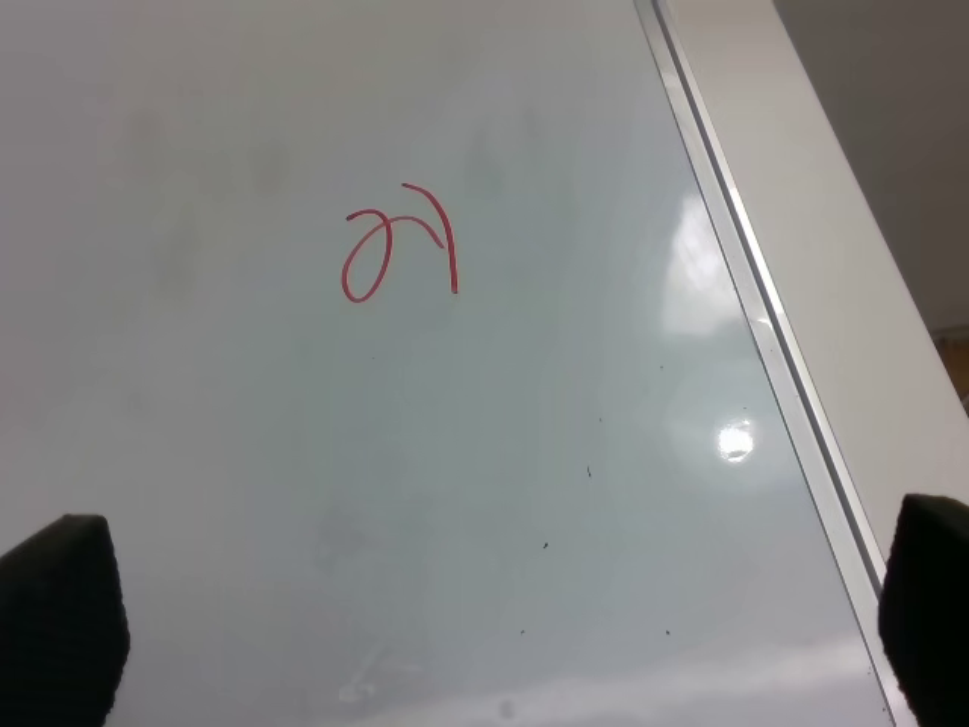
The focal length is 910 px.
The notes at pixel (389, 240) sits 36 cm from the gripper's fingertips.
